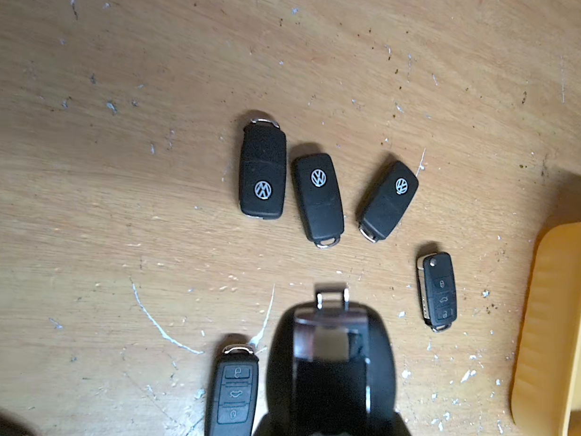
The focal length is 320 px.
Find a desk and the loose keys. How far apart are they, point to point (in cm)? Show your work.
Desk: at (57, 132), depth ≈ 19.9 cm
Loose keys: at (318, 195), depth ≈ 24.7 cm
Difference across the image ≈ 16.7 cm
Depth difference = 24.7 - 19.9 = 4.8 cm
Straight-line distance = √(difference across the image² + depth difference²) = √(16.7² + 4.8²) = 17.4 cm
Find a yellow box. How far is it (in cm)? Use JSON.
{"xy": [547, 353], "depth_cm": 31.3}
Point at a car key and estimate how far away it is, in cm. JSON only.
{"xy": [330, 353], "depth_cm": 7.6}
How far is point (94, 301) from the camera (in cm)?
20.7
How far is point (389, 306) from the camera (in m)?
0.289
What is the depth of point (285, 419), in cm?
7.6
